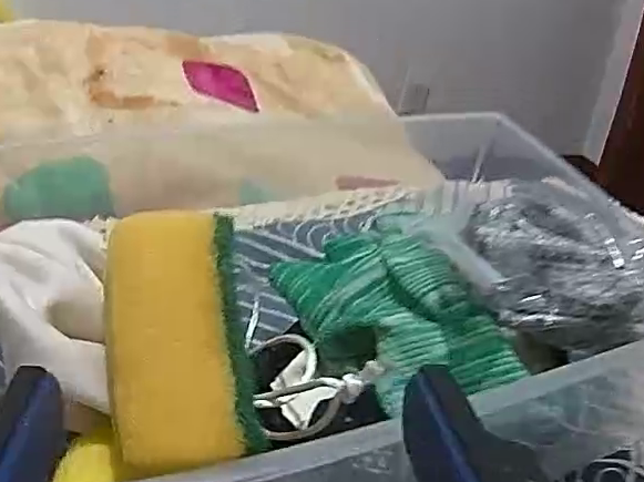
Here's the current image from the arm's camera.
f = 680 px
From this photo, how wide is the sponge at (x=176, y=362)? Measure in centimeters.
roughly 3.0 centimeters
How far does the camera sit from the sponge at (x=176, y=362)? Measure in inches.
About 5.7 inches.
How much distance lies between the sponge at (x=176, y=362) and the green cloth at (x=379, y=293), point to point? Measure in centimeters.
Roughly 10.9 centimeters.
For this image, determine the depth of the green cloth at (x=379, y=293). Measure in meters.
Approximately 0.234 meters.
